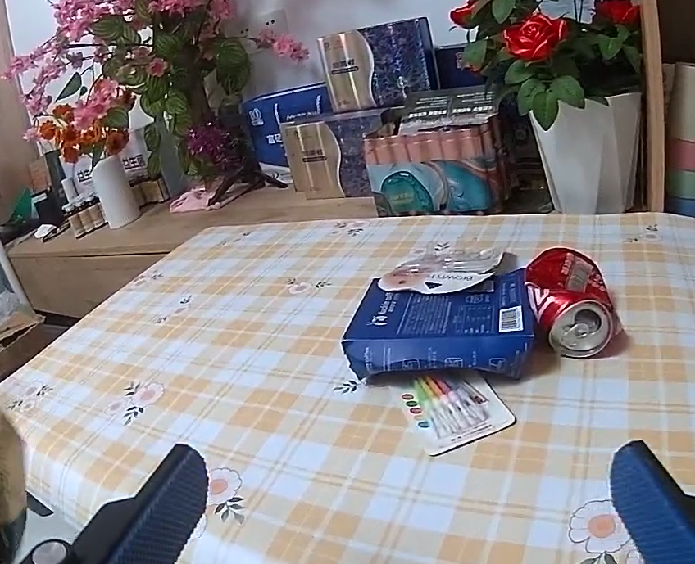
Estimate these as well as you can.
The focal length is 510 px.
How far does the camera sit from the white wrapper near (444, 274)? (in inches) No need to be exact.
Answer: 19 inches
So which is further, the marker pack near (461, 412) or the point at (63, 128)?
Answer: the point at (63, 128)
What's the distance between the point at (63, 128) and the crushed red can near (574, 299)? (in inches) No need to be exact.
Answer: 53 inches
In this picture, how far from the camera is the blue box near (444, 327)? (in inches) No need to be exact.
Answer: 16 inches
Looking at this photo, what's the depth of the crushed red can near (574, 299)? (in inches) No need to be exact.
Answer: 14 inches
From this vantage point, how far off is the point at (113, 151)? (in inches) No need to be exact.
Answer: 48 inches
What is the true 3D distance from the blue box near (444, 327) to the marker pack near (461, 412)? (in inches) No need to be exact.
Answer: 3 inches
Of the point at (397, 402) and the point at (251, 321), which has the smaller depth?
Answer: the point at (397, 402)
